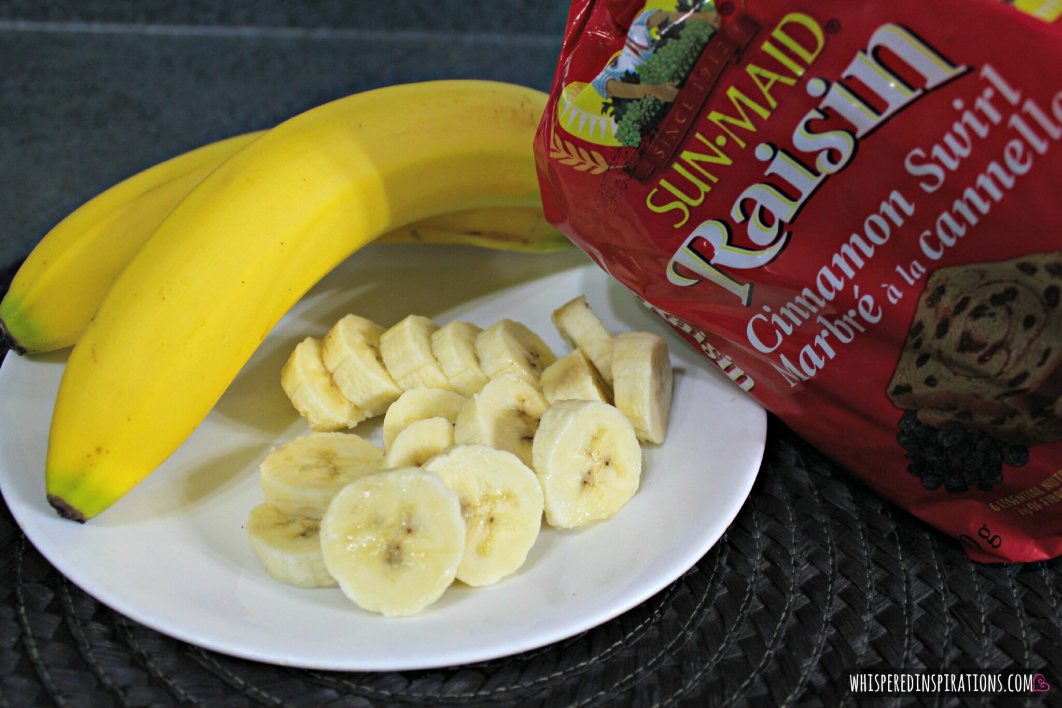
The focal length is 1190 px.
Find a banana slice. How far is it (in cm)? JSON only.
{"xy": [394, 540], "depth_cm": 26.2}
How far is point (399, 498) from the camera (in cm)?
26.3
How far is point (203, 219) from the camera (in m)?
0.294
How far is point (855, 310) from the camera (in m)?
0.281
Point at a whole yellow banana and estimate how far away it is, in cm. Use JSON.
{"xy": [267, 263], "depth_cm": 29.8}
